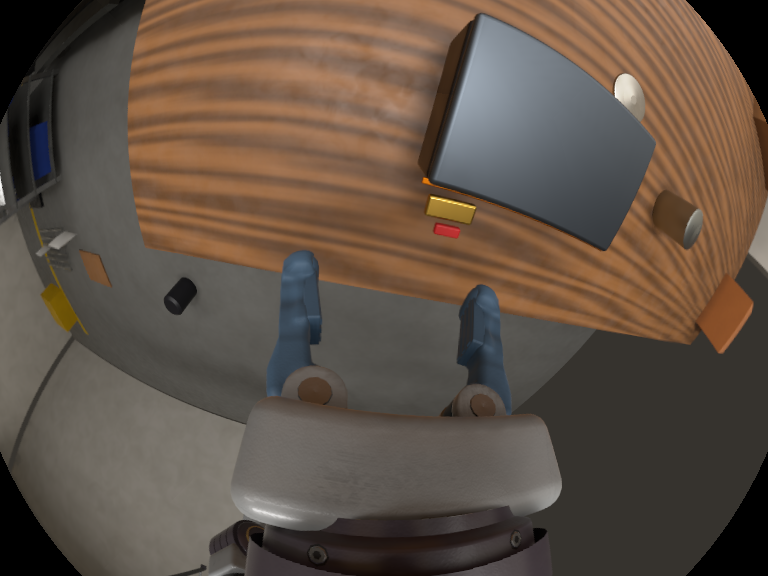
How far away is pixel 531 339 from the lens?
5.869 ft

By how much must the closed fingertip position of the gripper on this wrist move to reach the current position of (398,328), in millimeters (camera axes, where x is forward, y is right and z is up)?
(1572, 94, -277)

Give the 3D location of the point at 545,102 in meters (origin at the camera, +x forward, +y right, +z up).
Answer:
(0.150, 0.146, 0.167)

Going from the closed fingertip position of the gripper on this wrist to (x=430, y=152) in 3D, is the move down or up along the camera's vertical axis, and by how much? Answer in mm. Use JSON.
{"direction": "up", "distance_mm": 131}

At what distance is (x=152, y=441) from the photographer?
2270 mm

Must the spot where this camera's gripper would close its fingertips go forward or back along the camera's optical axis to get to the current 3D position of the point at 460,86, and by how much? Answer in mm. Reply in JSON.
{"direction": "forward", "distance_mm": 31}

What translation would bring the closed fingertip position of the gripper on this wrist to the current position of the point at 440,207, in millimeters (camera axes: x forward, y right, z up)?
(103, 48, 75)

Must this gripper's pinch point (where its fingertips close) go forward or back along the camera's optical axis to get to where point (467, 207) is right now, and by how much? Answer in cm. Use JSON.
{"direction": "forward", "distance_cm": 10.1}

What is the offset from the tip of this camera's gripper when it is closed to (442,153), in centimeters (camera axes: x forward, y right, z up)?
(7.1, 4.6, 11.6)

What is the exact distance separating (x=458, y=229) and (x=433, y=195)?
0.04 metres

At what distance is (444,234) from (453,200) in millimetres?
34

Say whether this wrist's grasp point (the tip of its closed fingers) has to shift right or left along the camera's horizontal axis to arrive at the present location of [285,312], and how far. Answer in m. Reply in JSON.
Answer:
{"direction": "left", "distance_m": 0.040}

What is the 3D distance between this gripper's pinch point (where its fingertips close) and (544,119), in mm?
212

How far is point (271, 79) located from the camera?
0.22 metres

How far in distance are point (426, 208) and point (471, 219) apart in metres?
0.05

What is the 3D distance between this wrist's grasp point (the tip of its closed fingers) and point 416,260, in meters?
0.27

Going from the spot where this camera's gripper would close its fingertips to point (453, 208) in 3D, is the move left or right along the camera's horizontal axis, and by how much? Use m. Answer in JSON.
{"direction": "right", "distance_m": 0.061}

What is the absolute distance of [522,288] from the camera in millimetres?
411

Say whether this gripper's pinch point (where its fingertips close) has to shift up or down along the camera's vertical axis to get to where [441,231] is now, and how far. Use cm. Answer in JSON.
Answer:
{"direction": "up", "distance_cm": 5.3}

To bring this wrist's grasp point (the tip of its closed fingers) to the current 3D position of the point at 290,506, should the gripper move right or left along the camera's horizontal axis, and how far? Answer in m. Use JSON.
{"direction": "left", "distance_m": 0.020}
